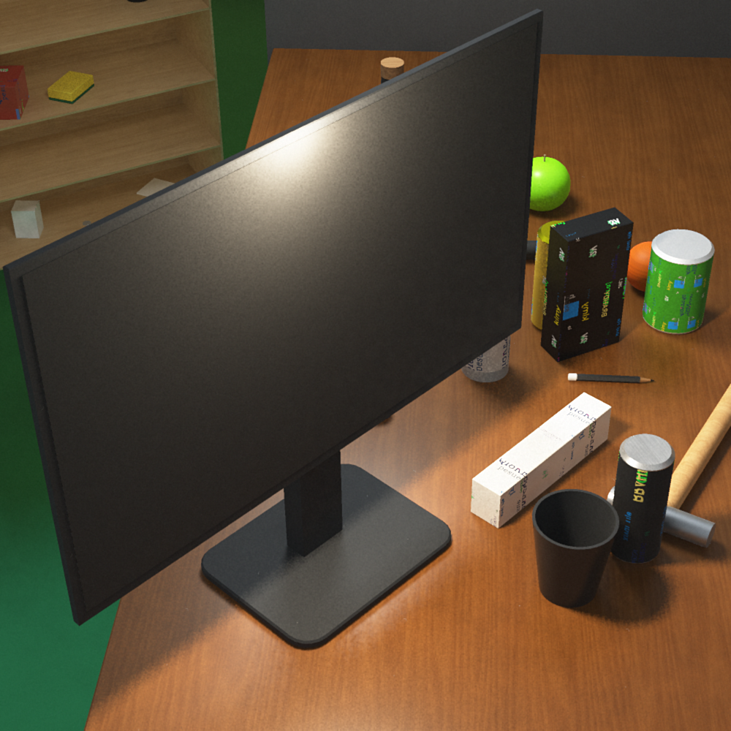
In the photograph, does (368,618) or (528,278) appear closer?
(368,618)

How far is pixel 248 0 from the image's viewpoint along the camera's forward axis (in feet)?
15.153

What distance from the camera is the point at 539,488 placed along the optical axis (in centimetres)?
151.0

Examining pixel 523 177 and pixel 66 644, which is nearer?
pixel 523 177

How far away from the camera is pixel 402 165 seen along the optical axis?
4.117 feet

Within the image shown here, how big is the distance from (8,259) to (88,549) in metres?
2.372

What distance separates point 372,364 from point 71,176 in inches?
86.10

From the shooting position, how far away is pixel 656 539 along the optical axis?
1.416 m

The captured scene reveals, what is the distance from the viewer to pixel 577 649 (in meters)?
1.347

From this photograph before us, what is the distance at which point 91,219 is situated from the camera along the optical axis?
355.9cm

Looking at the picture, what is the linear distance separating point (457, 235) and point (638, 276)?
0.487m

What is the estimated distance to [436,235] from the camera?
52.74 inches

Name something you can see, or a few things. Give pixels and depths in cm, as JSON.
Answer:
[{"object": "box", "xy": [539, 460], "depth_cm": 148.8}]

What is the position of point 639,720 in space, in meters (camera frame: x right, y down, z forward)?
(0.248, 0.320, 1.281)

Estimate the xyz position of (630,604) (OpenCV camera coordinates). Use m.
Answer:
(0.260, 0.234, 1.392)

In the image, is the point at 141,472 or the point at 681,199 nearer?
the point at 141,472

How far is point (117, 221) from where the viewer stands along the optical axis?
103.6 centimetres

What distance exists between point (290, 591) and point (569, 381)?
463mm
